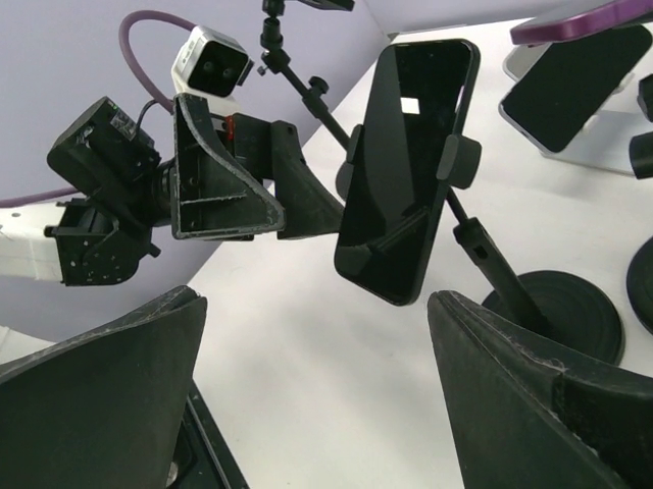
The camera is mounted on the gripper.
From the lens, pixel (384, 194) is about 25.7 centimeters away.
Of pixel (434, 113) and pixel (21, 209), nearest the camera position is pixel (434, 113).
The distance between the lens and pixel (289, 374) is 50.6 centimeters.
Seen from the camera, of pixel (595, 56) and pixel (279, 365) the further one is pixel (279, 365).
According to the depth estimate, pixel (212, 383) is 58.2 centimeters from the camera.
